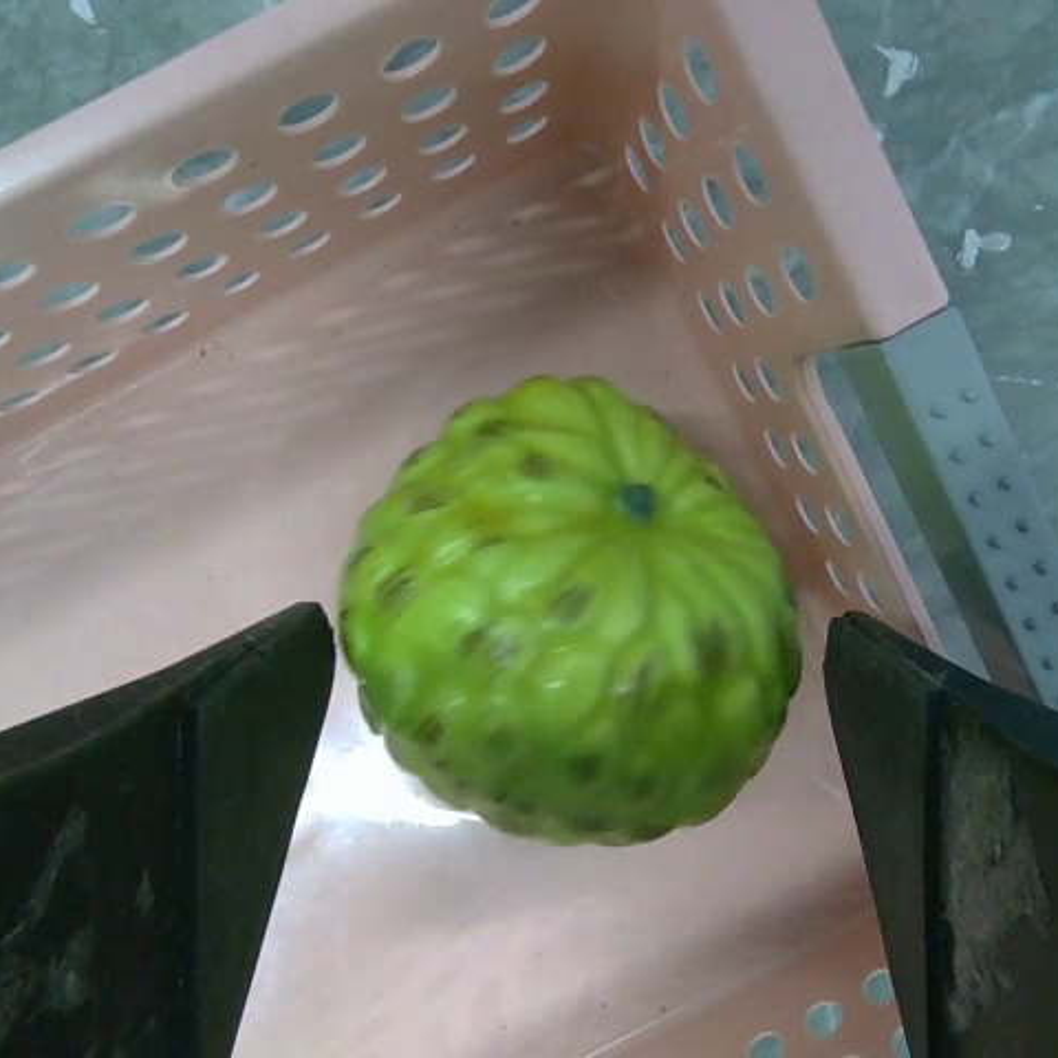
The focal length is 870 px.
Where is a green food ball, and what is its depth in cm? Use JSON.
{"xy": [574, 649], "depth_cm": 11.5}
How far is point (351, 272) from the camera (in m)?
0.17
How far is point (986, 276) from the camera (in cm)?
19.1
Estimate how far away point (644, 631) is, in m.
0.12
